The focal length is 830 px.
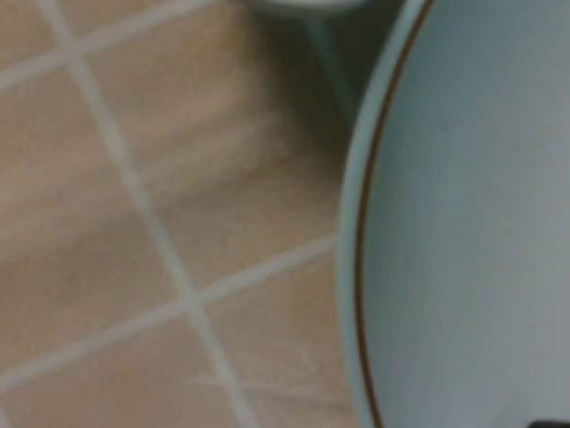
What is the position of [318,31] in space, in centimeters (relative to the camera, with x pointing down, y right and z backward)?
(-3.1, 0.6, -14.6)

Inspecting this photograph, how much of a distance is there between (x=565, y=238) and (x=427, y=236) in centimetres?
2.5

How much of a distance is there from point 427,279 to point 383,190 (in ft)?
0.057

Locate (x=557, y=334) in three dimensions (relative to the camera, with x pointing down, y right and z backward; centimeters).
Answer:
(2.1, 4.9, -14.5)

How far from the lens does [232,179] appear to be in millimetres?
148

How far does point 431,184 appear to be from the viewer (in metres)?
0.140

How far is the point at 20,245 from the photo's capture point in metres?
0.150

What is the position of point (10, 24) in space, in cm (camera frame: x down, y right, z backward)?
(-3.1, -4.5, -14.7)

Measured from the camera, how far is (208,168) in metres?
0.148

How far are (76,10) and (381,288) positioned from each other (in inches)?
2.72

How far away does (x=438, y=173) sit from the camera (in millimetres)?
140

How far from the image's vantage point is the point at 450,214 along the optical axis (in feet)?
0.464

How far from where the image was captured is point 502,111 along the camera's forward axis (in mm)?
141

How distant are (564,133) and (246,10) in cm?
5.9

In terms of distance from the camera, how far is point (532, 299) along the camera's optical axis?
0.474 ft

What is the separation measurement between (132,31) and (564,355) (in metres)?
0.094

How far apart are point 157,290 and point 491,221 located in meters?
0.060

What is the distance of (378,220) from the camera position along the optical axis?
0.140 meters
